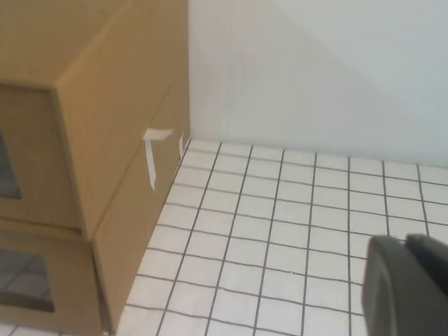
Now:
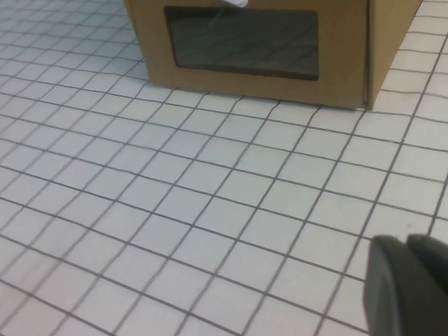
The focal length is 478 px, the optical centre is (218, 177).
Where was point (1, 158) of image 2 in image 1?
out of view
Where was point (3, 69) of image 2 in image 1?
out of view
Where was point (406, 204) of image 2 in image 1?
out of view
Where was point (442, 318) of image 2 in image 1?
on the gripper
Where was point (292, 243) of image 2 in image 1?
out of view
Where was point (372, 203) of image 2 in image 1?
out of view
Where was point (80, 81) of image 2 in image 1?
out of view
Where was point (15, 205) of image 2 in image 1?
out of view
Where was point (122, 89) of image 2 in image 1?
out of view
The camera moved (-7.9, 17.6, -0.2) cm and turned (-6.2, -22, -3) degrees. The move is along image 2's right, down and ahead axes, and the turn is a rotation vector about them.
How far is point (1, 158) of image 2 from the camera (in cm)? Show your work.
Same point in image 1: out of view, so can't triangulate
Depth by eye ≈ 59.1 cm
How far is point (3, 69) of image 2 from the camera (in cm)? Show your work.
Same point in image 1: out of view, so can't triangulate
Depth by eye ≈ 77.6 cm
